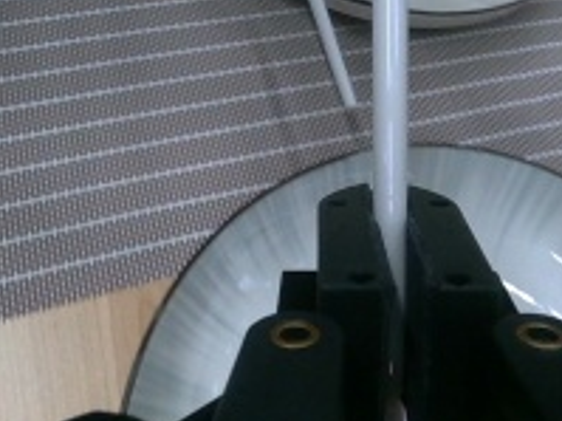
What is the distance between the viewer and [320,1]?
211mm

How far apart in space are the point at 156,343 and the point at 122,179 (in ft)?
0.26

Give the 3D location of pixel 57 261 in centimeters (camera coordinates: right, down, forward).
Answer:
(-7.1, 1.6, 20.0)

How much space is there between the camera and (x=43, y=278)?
197mm

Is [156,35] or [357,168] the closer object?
[357,168]

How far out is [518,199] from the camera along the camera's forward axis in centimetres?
19.1

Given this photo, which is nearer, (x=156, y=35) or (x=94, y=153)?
(x=94, y=153)

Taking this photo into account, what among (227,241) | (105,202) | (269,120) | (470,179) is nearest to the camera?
(227,241)

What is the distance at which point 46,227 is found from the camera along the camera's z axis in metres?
0.20

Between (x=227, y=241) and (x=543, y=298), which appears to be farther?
(x=543, y=298)

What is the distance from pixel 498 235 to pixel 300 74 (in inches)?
3.91

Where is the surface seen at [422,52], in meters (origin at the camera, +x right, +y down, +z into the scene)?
(0.059, -0.066, 0.254)

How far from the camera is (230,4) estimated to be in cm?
25.3

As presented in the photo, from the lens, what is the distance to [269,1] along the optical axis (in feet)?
0.84

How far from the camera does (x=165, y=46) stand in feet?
0.79

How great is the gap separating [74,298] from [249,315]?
0.06m

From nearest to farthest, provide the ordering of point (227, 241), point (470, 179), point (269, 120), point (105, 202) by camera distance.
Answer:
1. point (227, 241)
2. point (470, 179)
3. point (105, 202)
4. point (269, 120)

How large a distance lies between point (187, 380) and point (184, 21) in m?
0.15

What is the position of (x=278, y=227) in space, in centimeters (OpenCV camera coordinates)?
(0.0, 0.5, 17.8)

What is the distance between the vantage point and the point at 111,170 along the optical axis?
0.22m

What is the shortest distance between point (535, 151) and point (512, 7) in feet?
0.18

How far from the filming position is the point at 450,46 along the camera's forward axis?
257 millimetres

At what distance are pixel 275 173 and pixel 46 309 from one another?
87mm
